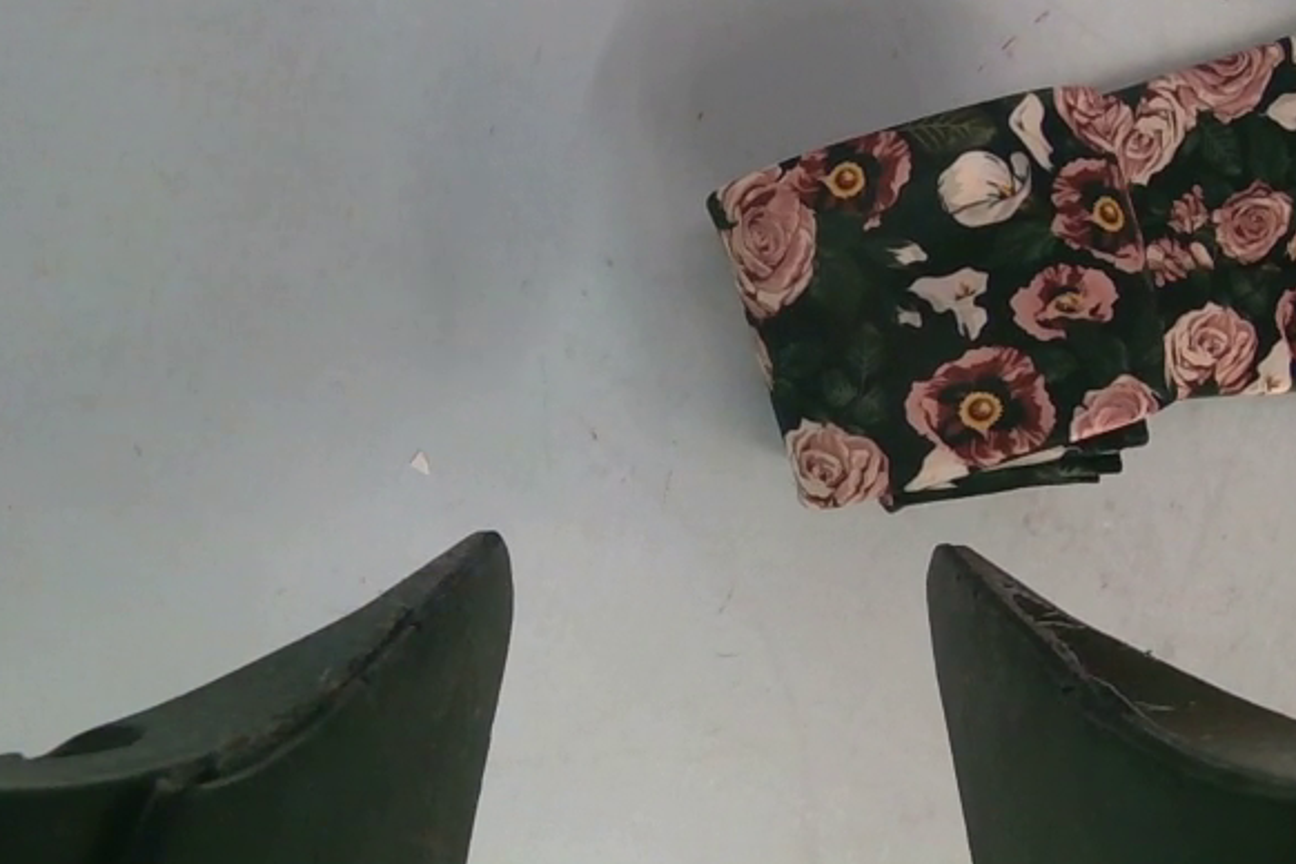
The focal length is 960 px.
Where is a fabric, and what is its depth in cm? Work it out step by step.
Pixel: (1063, 257)
Edge pixels: (1071, 88), (1152, 412)
Apparent span = √((1152 - 1071)² + (412 - 88)²) = 334 px
Physical span ≈ 5.9 cm
Depth = focal length · physical span / apparent span = 960 · 5.9 / 334 = 17.0 cm
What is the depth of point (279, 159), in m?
0.179
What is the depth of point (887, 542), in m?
0.230
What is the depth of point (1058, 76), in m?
0.232
